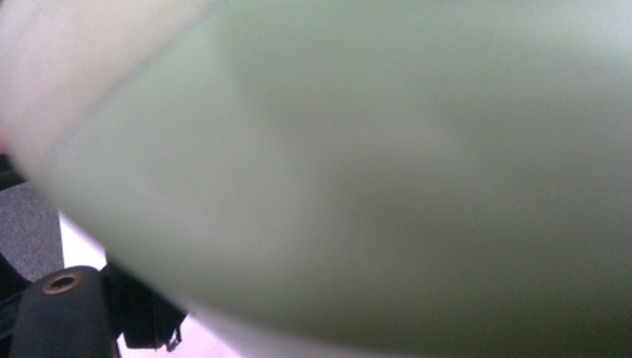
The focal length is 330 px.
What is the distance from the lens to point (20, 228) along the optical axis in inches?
39.60

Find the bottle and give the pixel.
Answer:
(358, 170)

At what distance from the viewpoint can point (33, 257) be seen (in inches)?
39.10

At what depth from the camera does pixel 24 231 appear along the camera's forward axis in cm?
100.1

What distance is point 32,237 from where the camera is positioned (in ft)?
3.27
